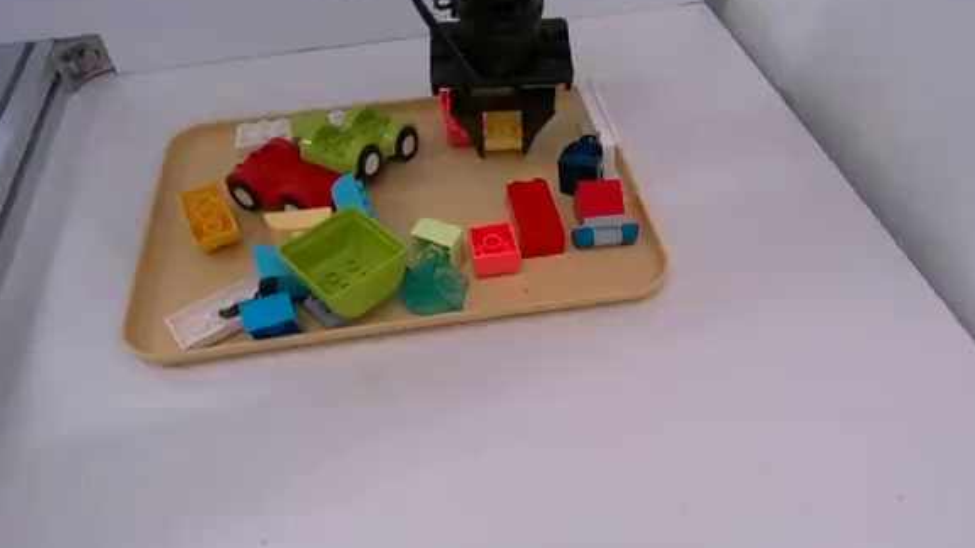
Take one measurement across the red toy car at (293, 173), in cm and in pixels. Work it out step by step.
Real size ≈ 8.0 cm
Opposite edges: (227, 176), (332, 172)
Apparent size = √((332 - 227)² + (176 - 172)²) = 105 px
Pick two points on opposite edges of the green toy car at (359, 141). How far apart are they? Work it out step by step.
Real size ≈ 9.7 cm
Opposite edges: (296, 118), (409, 160)
Apparent size = √((409 - 296)² + (160 - 118)²) = 121 px
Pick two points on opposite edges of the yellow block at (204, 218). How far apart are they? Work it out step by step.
Real size ≈ 3.3 cm
Opposite edges: (188, 224), (229, 210)
Apparent size = √((229 - 188)² + (224 - 210)²) = 43 px
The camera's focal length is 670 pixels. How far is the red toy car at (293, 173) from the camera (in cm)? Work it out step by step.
Depth = focal length · real size / apparent size = 670 · 8.0 / 105 = 51.0 cm
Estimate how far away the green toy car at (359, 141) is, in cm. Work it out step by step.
Depth = focal length · real size / apparent size = 670 · 9.7 / 121 = 53.7 cm
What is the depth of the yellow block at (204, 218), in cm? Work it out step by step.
Depth = focal length · real size / apparent size = 670 · 3.3 / 43 = 51.4 cm
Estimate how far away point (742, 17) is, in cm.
71.5
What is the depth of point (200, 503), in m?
0.38
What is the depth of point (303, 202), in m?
0.50
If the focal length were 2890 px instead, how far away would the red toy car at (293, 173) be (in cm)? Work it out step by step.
Depth = focal length · real size / apparent size = 2890 · 8.0 / 105 = 220.2 cm
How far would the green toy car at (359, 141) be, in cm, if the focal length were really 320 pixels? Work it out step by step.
Depth = focal length · real size / apparent size = 320 · 9.7 / 121 = 25.7 cm
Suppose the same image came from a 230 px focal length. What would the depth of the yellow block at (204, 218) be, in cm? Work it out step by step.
Depth = focal length · real size / apparent size = 230 · 3.3 / 43 = 17.7 cm
